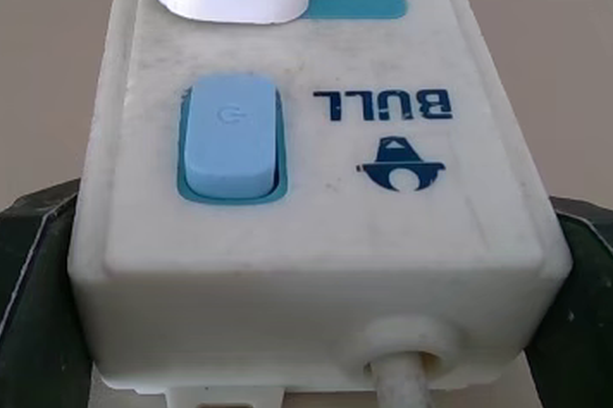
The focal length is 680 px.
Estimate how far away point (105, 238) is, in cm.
7.5
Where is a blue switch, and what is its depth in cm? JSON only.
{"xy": [228, 136], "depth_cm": 8.1}
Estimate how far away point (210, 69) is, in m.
0.09
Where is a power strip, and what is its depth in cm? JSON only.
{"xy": [315, 176], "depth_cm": 8.1}
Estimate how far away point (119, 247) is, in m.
0.07
